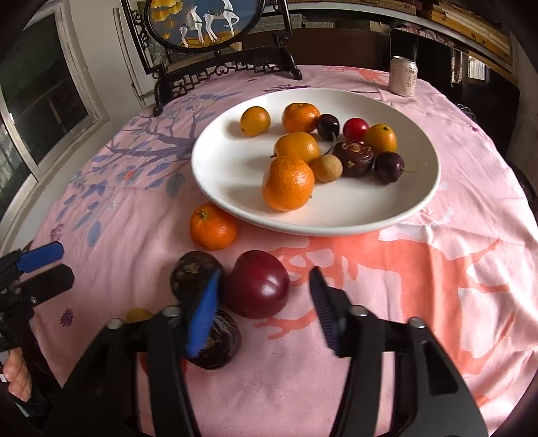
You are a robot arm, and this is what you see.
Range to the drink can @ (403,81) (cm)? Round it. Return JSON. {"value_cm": 29}
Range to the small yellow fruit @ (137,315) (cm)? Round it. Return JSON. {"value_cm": 11}
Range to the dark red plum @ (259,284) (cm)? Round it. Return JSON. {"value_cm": 11}
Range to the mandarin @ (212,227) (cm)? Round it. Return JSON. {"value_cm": 14}
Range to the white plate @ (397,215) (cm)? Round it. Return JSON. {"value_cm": 11}
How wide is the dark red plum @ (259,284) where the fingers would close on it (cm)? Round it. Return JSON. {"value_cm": 4}
